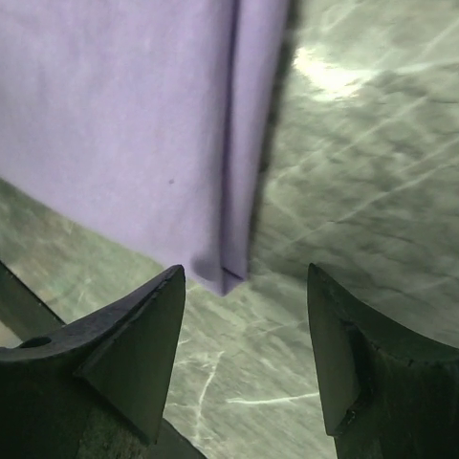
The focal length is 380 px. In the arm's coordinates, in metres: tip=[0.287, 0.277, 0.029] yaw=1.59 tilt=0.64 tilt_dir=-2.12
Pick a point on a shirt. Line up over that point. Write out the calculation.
Shirt: pixel (222, 273)
Going straight down, the gripper lands at: (265, 255)
Gap right in the picture ≈ -0.014 m
Gap up in the picture ≈ -0.008 m
Picture right, in the arm's axes = (cos(yaw), sin(yaw)) = (cos(1.59), sin(1.59)) = (-0.019, 1.000)
Picture up, in the arm's axes = (-sin(yaw), cos(yaw)) = (-1.000, -0.019)
Move = gap right × picture right + gap up × picture up = -0.014 × (-0.019, 1.000) + (-0.008) × (-1.000, -0.019) = (0.008, -0.014) m
New position = tip + move = (0.287, 0.277) + (0.008, -0.014) = (0.295, 0.263) m
Distance to move = √(0.008² + (-0.014)²) = 0.016 m
Lined up already (within 0.02 m)? 0.016 < 0.02, so yes
